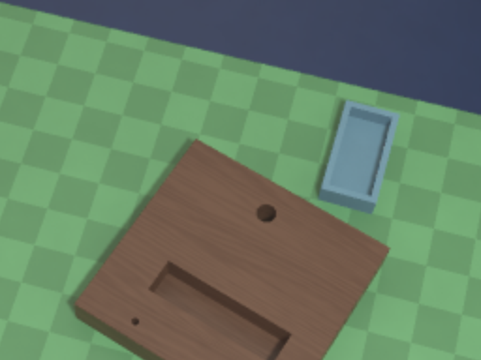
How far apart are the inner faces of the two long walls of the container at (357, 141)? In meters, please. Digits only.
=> 0.032
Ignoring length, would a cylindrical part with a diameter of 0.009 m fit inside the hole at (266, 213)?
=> Yes
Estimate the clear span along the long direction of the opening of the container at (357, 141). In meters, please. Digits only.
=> 0.071
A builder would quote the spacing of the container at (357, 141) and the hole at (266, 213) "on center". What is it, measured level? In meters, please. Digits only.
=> 0.094
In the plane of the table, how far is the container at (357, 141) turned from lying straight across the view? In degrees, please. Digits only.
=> 75
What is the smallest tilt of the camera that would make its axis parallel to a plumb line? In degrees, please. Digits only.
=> 29
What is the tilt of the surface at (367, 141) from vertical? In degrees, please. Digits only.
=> 90
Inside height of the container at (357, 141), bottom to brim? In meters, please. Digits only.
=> 0.013
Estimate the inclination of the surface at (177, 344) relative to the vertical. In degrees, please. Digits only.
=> 90
